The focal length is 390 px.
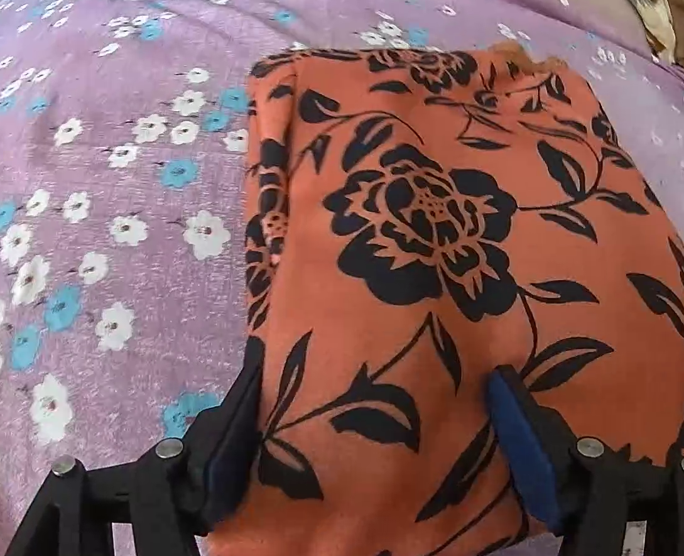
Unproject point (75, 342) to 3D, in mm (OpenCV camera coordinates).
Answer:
(-111, 27, 130)

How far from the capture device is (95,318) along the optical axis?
0.138 m

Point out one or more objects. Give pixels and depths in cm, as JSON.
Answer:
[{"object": "orange cloth", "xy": [438, 241], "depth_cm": 11.7}]

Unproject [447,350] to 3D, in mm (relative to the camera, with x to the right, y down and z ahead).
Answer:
(27, 19, 97)

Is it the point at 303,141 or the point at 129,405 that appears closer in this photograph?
the point at 129,405

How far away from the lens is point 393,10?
0.343m

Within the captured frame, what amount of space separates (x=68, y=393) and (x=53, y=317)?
0.036 metres

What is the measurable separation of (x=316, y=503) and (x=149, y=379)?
0.289 ft

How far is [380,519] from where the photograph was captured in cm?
7.5

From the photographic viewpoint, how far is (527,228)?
0.129 meters

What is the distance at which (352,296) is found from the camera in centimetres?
9.9

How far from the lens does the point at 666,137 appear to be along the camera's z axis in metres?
0.331

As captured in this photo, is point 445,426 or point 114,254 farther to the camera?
point 114,254

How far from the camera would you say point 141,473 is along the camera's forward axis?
0.215ft

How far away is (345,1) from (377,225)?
1.167 feet

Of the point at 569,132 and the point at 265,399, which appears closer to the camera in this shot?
the point at 265,399

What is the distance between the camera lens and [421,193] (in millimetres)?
125

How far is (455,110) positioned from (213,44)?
8.42 inches
